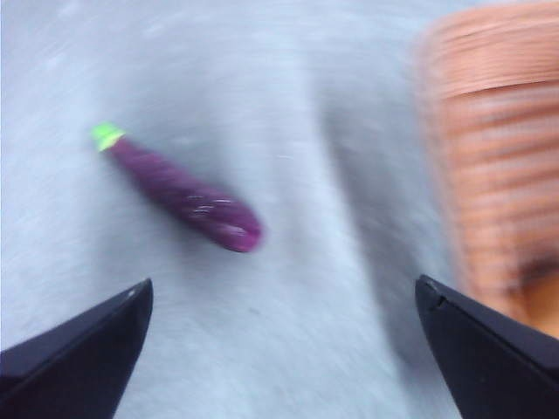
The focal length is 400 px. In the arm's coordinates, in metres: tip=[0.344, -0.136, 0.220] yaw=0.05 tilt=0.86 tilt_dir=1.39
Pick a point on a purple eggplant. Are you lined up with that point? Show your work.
Purple eggplant: at (216, 214)
Spot straight below the gripper: (218, 360)
Offset right in the image ≈ -0.015 m
Offset up in the image ≈ 0.104 m
Image right, in the arm's axes = (cos(yaw), sin(yaw)) = (cos(0.05), sin(0.05)) = (0.999, 0.050)
Image up, in the arm's axes = (-sin(yaw), cos(yaw)) = (-0.050, 0.999)
Move = offset right × image right + offset up × image up = -0.015 × (0.999, 0.050) + 0.104 × (-0.050, 0.999) = (-0.020, 0.103) m
New position = tip + move = (0.344, -0.136) + (-0.020, 0.103) = (0.324, -0.033) m
Length of the move = √((-0.020)² + 0.103²) = 0.105 m
Lined up (within 0.02 m)? 0.105 ≥ 0.02, so no
